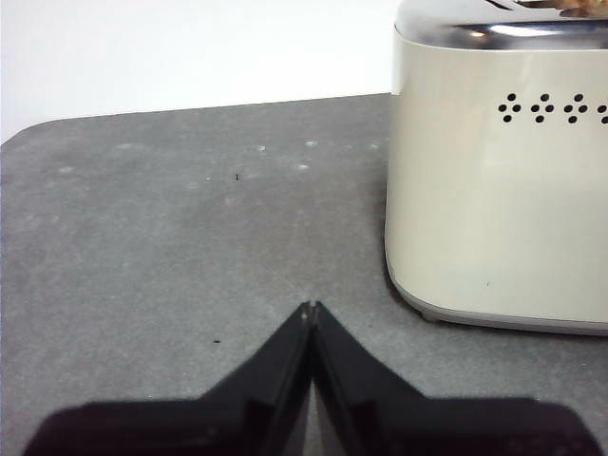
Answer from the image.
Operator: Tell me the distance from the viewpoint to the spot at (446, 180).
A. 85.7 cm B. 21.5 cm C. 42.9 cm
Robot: B
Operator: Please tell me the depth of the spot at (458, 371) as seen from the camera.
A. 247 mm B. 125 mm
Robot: A
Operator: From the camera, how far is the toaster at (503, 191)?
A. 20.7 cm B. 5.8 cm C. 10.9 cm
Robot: A
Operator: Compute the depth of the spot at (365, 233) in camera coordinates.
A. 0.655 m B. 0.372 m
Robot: B
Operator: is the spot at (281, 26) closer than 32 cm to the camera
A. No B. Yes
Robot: A
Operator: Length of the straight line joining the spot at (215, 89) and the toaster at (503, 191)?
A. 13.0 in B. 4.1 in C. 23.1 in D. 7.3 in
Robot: C
